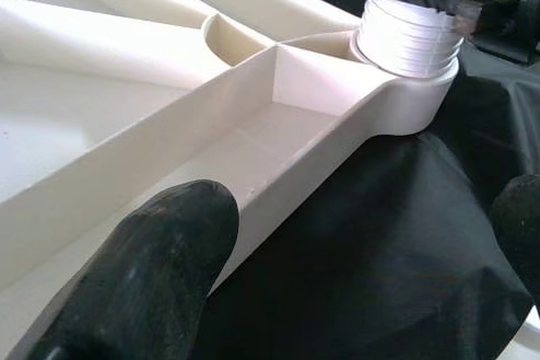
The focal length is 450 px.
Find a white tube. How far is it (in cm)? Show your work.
Location: (413, 42)
Opposite edges: (361, 26), (457, 54)
Apparent size = sqrt((457 - 361)^2 + (54 - 26)^2) = 100 px
Real size: about 4.3 cm
Distance from the camera = focal length * real size / apparent size = 450 * 4.3 / 100 = 19.4 cm
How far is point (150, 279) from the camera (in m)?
0.064
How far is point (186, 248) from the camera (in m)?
0.074
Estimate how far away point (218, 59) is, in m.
0.187
